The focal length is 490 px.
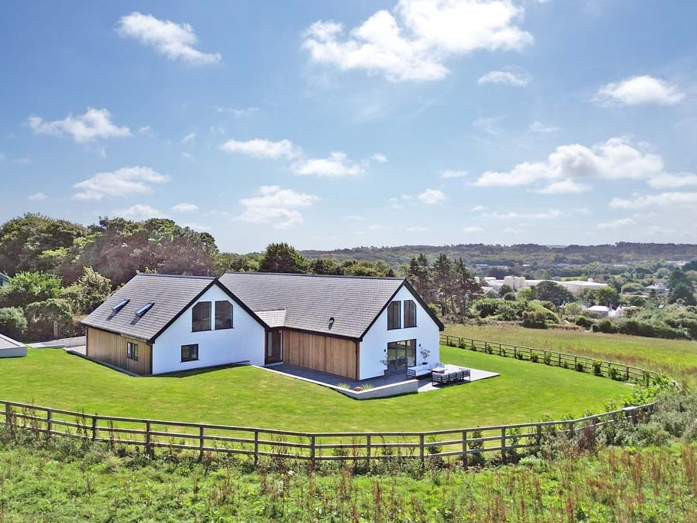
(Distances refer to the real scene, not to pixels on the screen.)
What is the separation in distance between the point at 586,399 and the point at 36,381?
2347 cm

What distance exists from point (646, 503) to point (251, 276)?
98.9 ft

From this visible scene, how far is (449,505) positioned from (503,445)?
148 inches

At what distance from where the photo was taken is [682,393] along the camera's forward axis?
61.9 feet

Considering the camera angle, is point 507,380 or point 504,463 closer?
point 504,463

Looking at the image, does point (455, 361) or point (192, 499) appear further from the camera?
point (455, 361)

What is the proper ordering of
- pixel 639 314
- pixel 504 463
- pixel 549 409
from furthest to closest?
pixel 639 314
pixel 549 409
pixel 504 463

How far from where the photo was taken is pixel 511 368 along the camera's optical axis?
28.4 meters

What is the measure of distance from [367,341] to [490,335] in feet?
80.1

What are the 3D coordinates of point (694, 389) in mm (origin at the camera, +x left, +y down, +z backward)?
(-14939, 5558, -21057)

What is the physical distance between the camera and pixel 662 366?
31.0 metres

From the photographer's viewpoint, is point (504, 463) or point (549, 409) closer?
point (504, 463)

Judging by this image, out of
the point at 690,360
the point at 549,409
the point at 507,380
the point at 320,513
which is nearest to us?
the point at 320,513

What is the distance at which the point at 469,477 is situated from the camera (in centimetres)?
1105

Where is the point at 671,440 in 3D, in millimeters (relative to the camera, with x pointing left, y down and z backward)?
(-8975, 4984, -13549)

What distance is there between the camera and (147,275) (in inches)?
1193

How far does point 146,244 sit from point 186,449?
49.7 m

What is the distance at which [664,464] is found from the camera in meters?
11.4

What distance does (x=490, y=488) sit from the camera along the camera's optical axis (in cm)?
1022

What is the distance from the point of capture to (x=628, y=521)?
8541 mm

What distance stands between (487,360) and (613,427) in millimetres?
17051

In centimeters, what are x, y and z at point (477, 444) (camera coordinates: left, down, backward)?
(-332, 472, -1254)

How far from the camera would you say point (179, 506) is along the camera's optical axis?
9.21m
